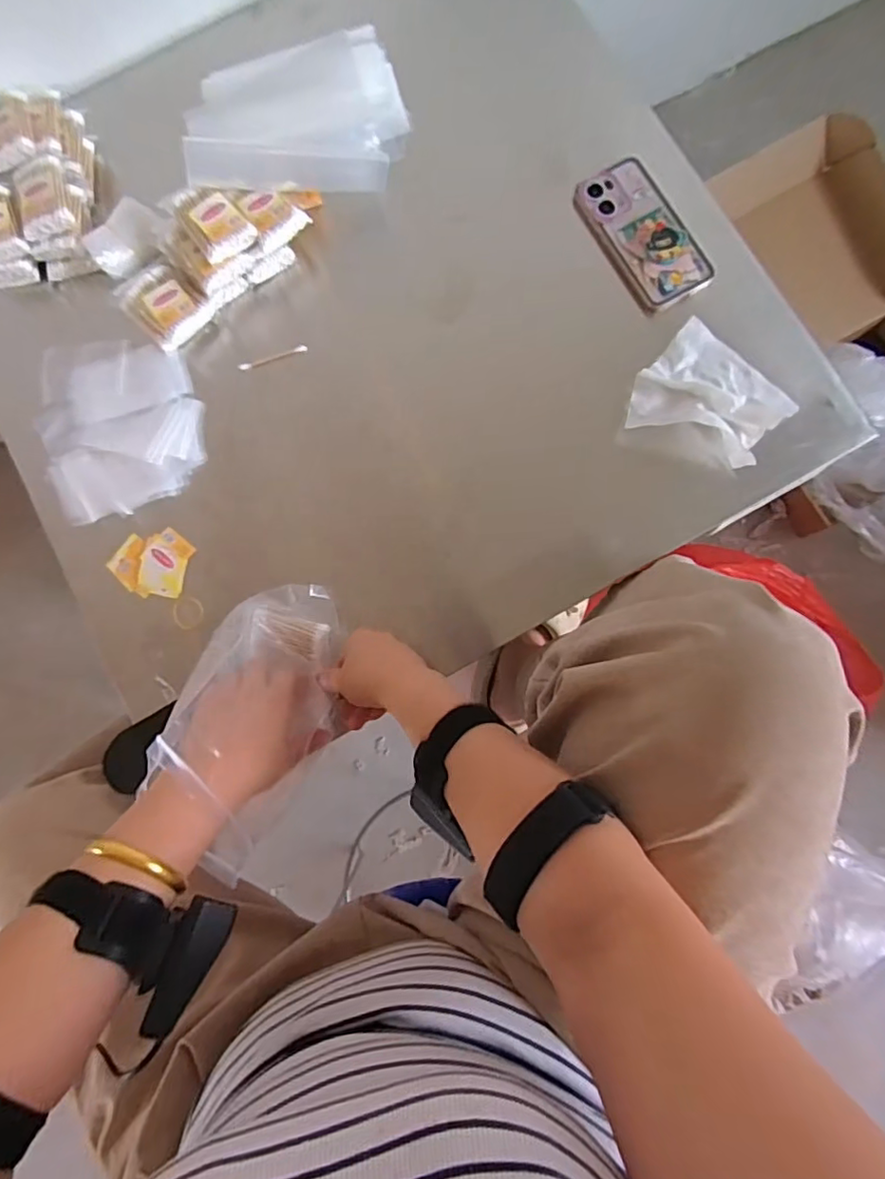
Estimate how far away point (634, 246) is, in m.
0.60
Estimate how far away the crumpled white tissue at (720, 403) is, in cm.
57.2
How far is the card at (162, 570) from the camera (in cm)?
58.9
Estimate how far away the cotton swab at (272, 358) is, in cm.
61.4
